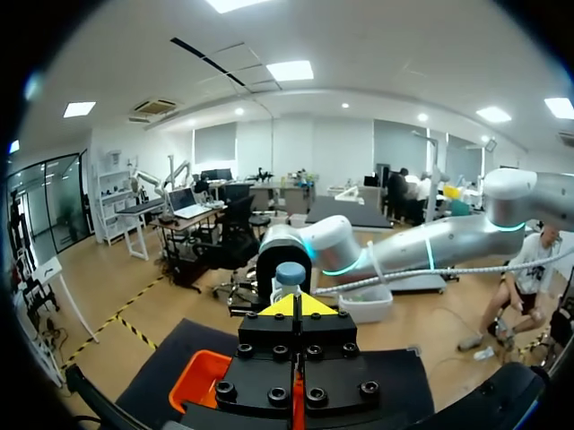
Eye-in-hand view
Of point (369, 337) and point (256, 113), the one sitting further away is point (256, 113).
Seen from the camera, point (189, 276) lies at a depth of 1.93 meters.
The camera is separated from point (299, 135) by 4.42 meters.
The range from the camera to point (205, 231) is 2.32 meters.
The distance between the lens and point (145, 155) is 3.53 meters.
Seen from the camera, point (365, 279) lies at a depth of 0.35 meters.
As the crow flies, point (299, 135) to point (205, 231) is 3.38 meters.
